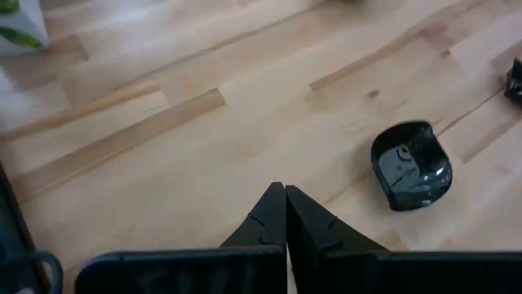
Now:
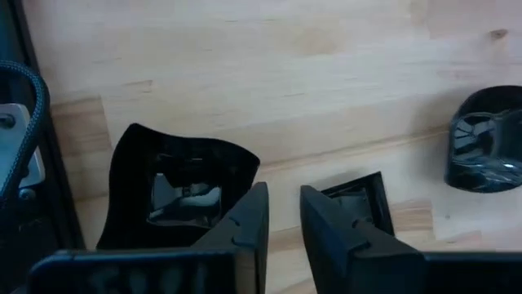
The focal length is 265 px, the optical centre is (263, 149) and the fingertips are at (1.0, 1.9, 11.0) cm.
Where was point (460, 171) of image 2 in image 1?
[402, 196]
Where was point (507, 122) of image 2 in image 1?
[411, 148]
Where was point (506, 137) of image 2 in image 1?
[418, 159]
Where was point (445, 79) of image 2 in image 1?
[355, 135]
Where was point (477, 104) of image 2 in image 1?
[386, 142]
